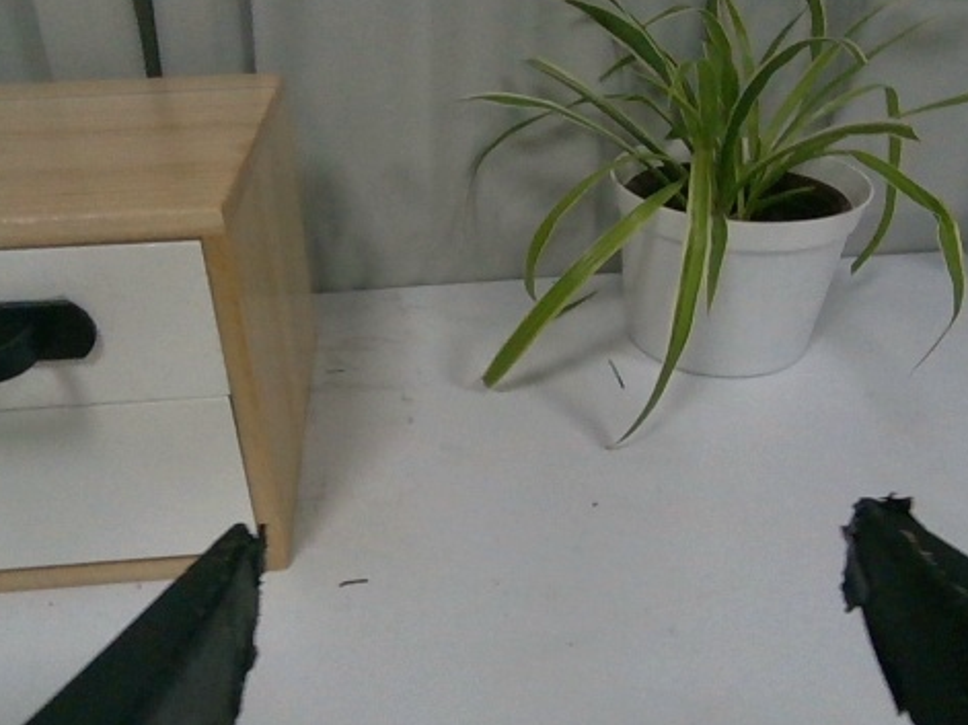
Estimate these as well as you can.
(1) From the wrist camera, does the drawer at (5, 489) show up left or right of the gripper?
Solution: That's left.
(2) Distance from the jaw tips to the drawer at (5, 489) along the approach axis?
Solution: Something like 23.4 centimeters.
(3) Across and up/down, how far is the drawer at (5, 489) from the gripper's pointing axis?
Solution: Go 22.9 centimeters left and 19.3 centimeters down.
